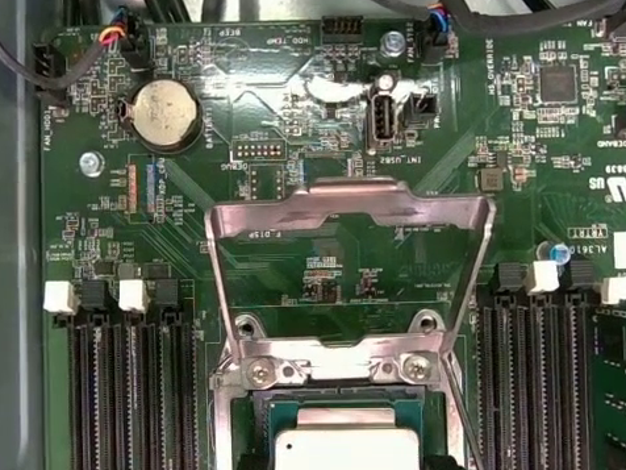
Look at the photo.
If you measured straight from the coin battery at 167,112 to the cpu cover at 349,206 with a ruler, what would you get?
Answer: roughly 0.076 metres
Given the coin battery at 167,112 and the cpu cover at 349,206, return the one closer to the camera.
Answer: the cpu cover
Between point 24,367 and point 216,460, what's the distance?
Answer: roughly 0.063 metres
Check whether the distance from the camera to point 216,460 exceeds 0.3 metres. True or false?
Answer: false
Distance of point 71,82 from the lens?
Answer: roughly 0.147 metres
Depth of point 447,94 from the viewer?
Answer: roughly 0.165 metres
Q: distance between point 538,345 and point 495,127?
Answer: roughly 0.069 metres
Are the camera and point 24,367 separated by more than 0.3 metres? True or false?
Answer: false
